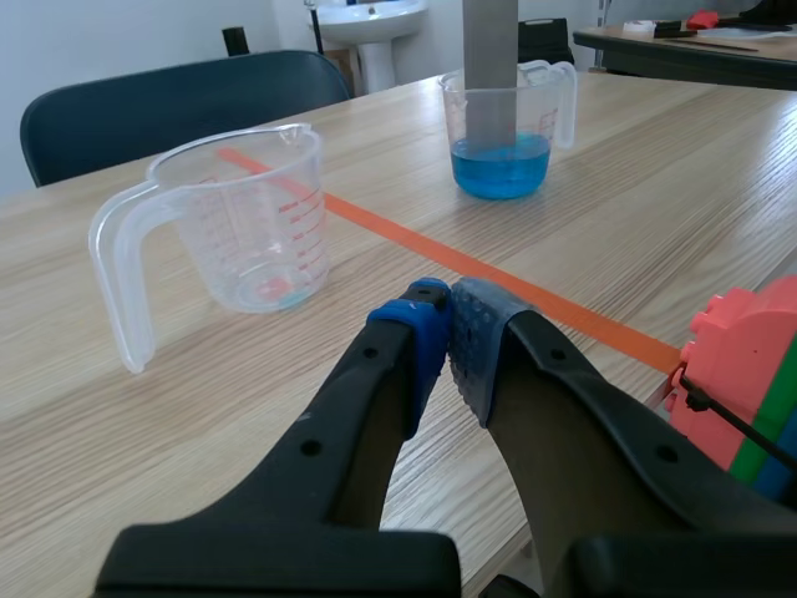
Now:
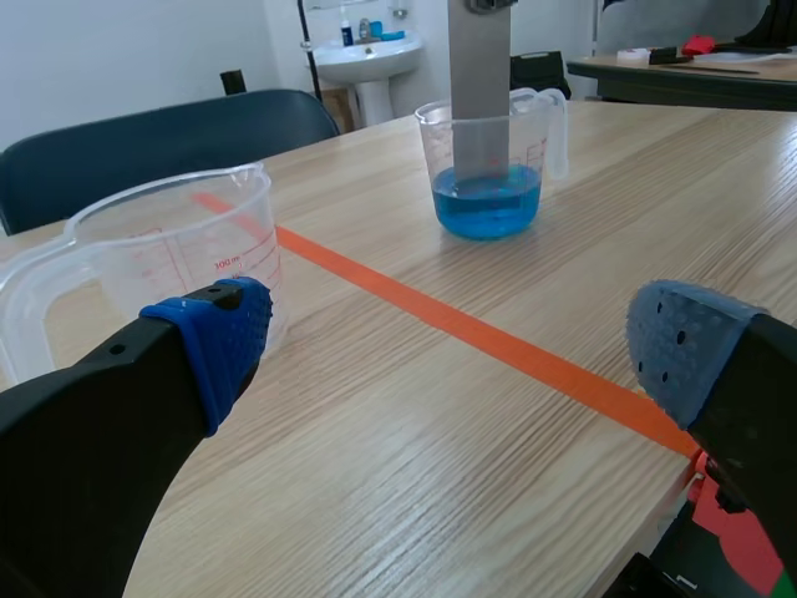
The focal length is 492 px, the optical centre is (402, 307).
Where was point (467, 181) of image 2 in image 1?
[482, 146]
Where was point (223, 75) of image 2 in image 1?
[225, 31]
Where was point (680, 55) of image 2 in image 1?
[684, 29]
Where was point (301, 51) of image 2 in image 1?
[305, 9]
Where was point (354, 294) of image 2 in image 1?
[382, 244]
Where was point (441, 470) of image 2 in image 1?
hidden
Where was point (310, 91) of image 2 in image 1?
[316, 52]
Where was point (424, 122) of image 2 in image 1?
[447, 90]
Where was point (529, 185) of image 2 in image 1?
[540, 151]
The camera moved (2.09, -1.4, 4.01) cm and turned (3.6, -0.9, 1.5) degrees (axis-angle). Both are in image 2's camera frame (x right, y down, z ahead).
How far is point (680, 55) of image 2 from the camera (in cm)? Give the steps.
Same point in image 1: (684, 29)
Lens distortion: small
With the camera's turn undone = (684, 29) rotated by (-3.6, 0.9, -1.5) degrees = (678, 59)
Shift in y = 59 - 55 = 4 px, too small to triangulate
Depth: about 92.5 cm
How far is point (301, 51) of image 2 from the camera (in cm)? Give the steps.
Same point in image 1: (305, 9)
Lens distortion: small
With the camera's turn undone = (305, 9) rotated by (-3.6, 0.9, -1.5) degrees = (309, 53)
Shift in x = 309 - 301 = 8 px, too small to triangulate
Depth: about 240.6 cm
